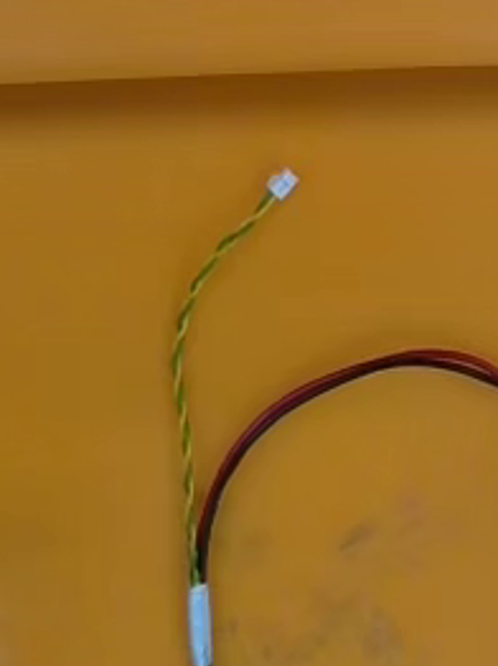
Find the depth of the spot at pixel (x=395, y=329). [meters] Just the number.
0.224

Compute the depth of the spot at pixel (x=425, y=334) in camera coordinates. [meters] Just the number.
0.224

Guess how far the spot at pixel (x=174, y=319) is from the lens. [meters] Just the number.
0.225

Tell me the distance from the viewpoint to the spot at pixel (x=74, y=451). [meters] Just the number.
0.236

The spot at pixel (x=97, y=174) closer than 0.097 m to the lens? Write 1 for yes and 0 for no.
0

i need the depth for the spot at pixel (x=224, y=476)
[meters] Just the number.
0.236

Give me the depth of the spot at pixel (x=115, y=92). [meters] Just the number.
0.209

